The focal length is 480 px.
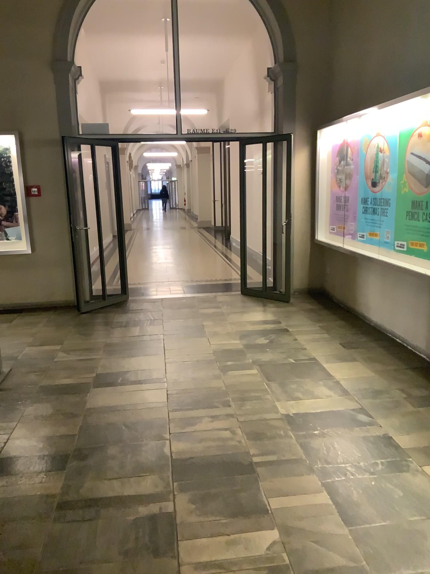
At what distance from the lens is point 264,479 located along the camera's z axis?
8.19 feet

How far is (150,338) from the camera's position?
4.88m

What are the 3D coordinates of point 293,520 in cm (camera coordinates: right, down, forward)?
(37, 110, 220)

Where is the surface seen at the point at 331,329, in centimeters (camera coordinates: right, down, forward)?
(122, 51, 496)

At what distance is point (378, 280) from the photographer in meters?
4.81

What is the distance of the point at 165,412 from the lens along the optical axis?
10.7ft

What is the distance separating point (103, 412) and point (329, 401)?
62.4 inches

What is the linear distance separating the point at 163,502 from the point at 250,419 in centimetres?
96

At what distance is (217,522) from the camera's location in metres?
2.19

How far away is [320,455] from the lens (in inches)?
107

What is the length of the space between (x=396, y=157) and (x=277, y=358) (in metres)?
2.12

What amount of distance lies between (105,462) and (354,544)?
54.4 inches

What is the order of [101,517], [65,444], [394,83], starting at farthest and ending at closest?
[394,83] → [65,444] → [101,517]

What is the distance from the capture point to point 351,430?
2967 mm

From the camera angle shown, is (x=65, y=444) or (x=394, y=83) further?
(x=394, y=83)

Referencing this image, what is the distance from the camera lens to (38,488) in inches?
97.1

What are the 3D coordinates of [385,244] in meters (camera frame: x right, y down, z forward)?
(1.66, -0.35, 4.61)

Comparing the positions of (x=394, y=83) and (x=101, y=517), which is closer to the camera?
(x=101, y=517)

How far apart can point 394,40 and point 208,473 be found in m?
4.00

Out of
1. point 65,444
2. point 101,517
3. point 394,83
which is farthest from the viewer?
point 394,83

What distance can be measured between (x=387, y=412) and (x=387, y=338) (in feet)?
5.18

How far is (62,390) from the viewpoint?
367cm
